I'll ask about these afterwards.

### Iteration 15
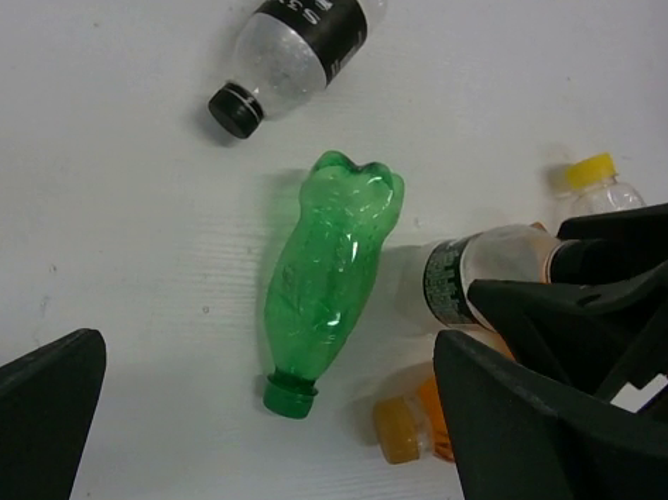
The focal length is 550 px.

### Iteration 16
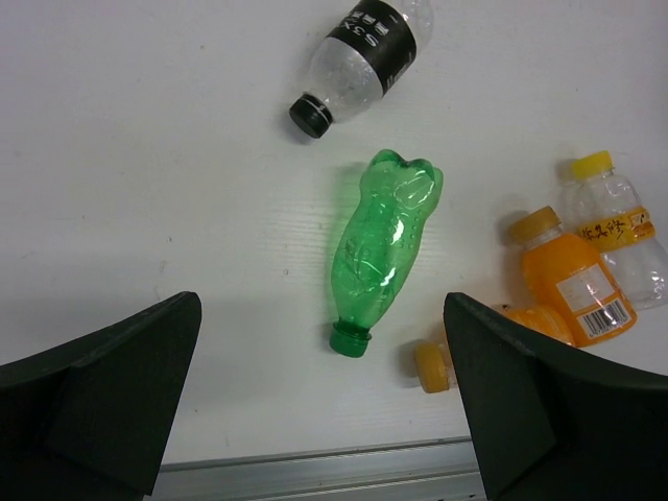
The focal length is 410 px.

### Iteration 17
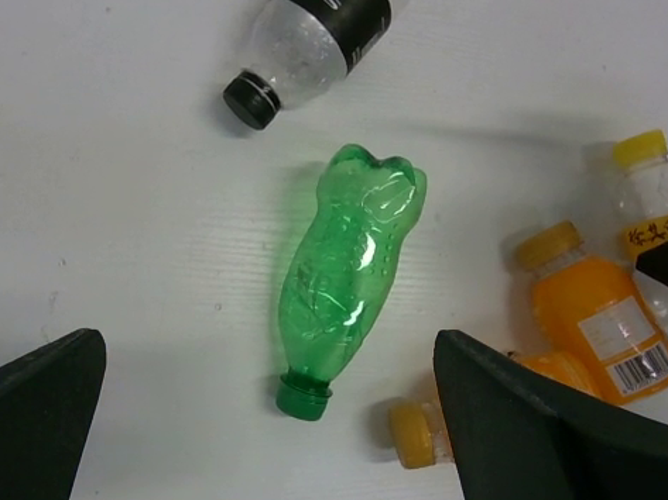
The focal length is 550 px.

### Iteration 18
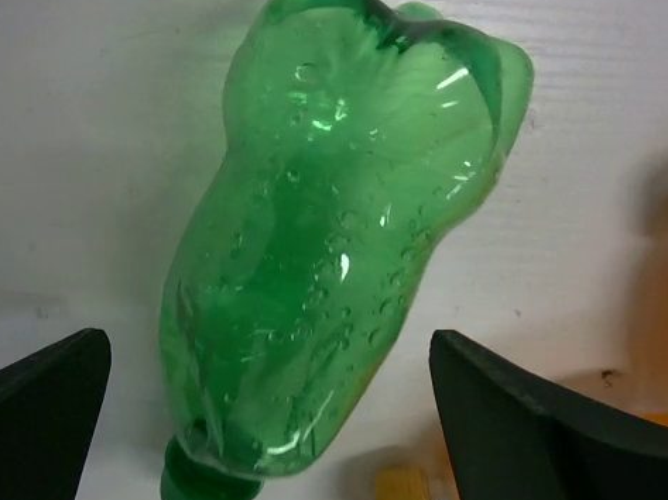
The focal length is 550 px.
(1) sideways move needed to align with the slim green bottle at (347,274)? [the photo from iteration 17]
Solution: 3.7 cm to the right
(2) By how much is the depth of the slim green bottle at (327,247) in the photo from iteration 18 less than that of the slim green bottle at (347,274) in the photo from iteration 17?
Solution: 18.6 cm
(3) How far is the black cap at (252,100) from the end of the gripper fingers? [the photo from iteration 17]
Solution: roughly 19.6 cm
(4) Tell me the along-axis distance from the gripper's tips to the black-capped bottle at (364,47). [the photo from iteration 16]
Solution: roughly 21.3 cm
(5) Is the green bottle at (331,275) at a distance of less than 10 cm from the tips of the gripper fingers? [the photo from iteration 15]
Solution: nope
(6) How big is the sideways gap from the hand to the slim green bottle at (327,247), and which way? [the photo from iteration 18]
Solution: 1.3 cm to the right
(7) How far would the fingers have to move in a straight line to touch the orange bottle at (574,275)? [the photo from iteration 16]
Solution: roughly 25.8 cm
